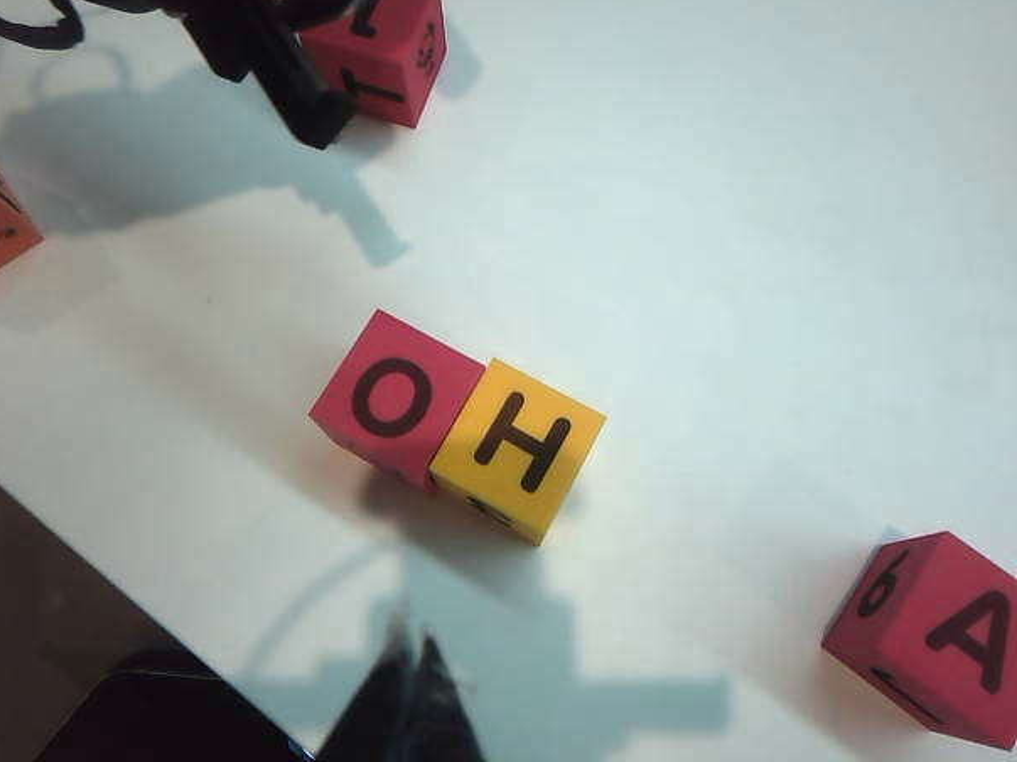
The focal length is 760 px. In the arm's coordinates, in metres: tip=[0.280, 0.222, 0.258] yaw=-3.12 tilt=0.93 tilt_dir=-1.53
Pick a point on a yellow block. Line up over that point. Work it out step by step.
Yellow block: pixel (520, 440)
Going straight down, the gripper lands at: (477, 660)
Gap right in the picture ≈ 0.016 m
Gap up in the picture ≈ 0.076 m
Picture right, in the arm's axes = (cos(yaw), sin(yaw)) = (cos(-3.12), sin(-3.12)) = (-1.000, -0.022)
Picture up, in the arm's axes = (-sin(yaw), cos(yaw)) = (0.022, -1.000)
Move = gap right · picture right + gap up · picture up = 0.016 · (-1.000, -0.022) + 0.076 · (0.022, -1.000) = (-0.014, -0.076) m
Goal = tip + move = (0.280, 0.222) + (-0.014, -0.076) = (0.266, 0.146) m
Length of the move = √((-0.014)² + (-0.076)²) = 0.077 m
Already lined up (within 0.02 m)? 0.077 ≥ 0.02, so no
